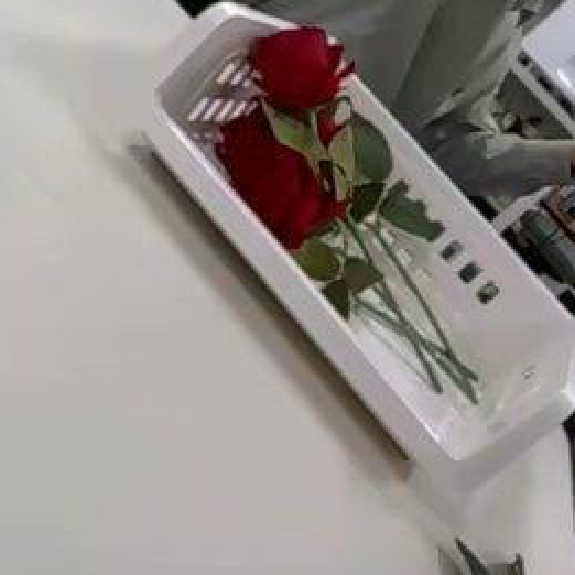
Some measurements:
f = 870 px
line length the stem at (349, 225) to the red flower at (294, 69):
13 cm
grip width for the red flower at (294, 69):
7 cm
